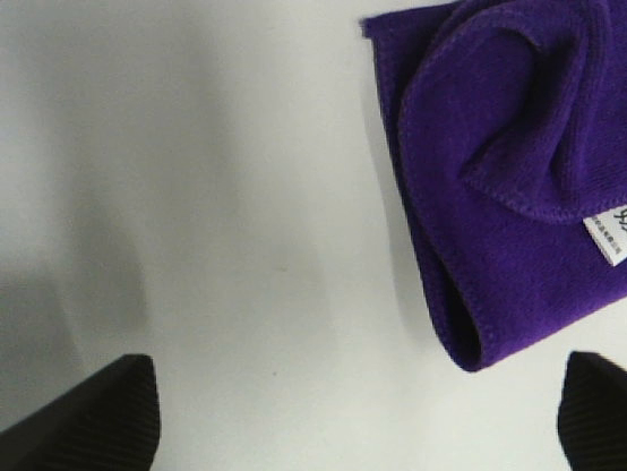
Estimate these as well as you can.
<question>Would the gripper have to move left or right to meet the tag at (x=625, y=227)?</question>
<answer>Right.</answer>
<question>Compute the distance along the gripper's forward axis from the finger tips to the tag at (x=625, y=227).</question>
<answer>4.2 in.</answer>
